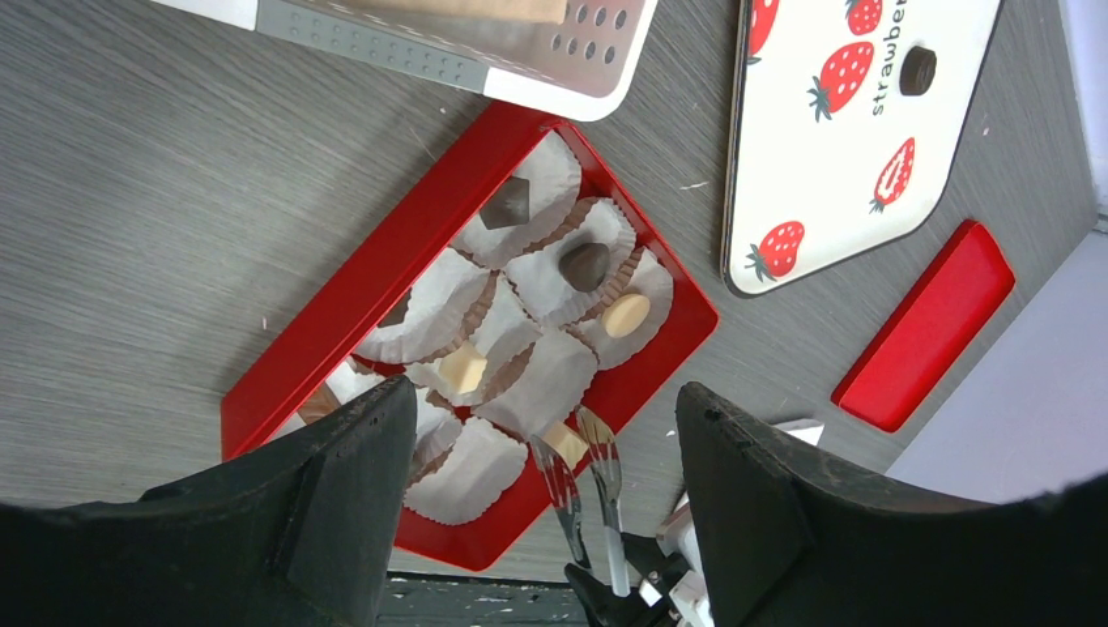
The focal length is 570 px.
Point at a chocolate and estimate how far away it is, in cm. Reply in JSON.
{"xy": [583, 264], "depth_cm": 36.2}
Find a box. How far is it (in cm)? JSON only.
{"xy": [363, 290], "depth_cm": 28.0}
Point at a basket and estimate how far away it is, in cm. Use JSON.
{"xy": [587, 59], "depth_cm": 25.8}
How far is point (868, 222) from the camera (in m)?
0.512
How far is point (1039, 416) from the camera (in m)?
0.755
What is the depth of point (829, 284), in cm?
53.6
